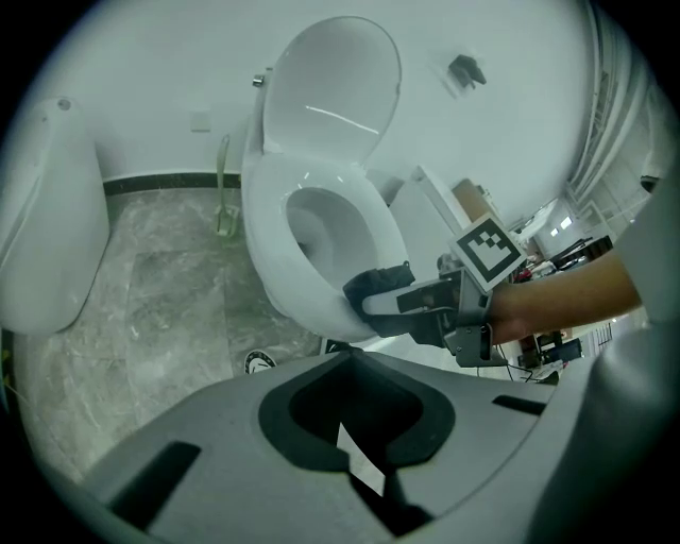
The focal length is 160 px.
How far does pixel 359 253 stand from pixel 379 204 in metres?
0.154

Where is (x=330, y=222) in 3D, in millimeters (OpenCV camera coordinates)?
(-50, -165, 512)

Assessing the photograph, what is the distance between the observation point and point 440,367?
33.31 inches

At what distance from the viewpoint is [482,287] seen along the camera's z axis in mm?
123

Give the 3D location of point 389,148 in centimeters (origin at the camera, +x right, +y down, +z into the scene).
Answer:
(24.7, -71.9, 77.4)

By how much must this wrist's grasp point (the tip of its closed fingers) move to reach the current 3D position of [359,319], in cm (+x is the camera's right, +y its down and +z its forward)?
(1.1, 1.5, 11.9)

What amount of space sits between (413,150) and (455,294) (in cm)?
107.6

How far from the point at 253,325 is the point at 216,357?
0.167 m

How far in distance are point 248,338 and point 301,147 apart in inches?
24.22

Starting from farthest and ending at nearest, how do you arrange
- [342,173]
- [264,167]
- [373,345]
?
1. [373,345]
2. [342,173]
3. [264,167]

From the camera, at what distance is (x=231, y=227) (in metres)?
0.553

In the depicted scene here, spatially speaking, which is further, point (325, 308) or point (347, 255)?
point (347, 255)

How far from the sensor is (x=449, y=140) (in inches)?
30.06

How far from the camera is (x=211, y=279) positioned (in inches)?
19.54

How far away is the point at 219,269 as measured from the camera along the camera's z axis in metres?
0.526

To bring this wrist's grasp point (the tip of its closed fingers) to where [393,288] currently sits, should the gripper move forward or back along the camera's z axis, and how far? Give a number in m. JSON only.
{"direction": "forward", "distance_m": 0.084}

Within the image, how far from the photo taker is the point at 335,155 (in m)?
0.412

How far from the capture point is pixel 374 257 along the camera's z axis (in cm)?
38.2

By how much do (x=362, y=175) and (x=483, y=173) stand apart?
4.945 feet

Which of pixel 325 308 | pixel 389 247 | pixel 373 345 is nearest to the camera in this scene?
pixel 325 308

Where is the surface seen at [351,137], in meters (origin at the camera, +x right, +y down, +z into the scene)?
(0.014, -0.389, 0.382)

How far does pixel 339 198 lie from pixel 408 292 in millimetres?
357

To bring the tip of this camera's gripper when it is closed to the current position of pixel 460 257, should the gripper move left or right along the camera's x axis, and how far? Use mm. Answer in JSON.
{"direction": "right", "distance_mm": 103}

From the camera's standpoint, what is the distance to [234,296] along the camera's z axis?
515mm

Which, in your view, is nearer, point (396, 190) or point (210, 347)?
point (210, 347)

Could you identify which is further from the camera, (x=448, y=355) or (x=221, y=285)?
(x=448, y=355)

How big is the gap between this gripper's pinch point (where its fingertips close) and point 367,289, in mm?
103
